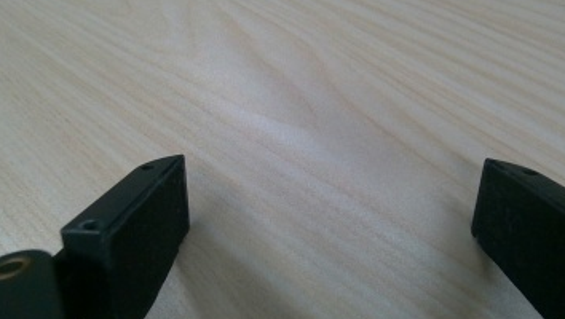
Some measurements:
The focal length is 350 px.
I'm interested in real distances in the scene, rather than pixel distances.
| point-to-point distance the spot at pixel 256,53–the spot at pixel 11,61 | 94 mm. |
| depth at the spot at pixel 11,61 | 136 mm. |
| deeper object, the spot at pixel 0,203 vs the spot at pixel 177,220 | The spot at pixel 0,203. |
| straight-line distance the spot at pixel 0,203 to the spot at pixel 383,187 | 118 mm. |
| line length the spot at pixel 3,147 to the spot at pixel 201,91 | 67 mm. |
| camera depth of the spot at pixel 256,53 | 134 mm. |
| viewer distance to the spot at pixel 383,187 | 107 mm. |
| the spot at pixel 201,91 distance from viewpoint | 127 mm. |
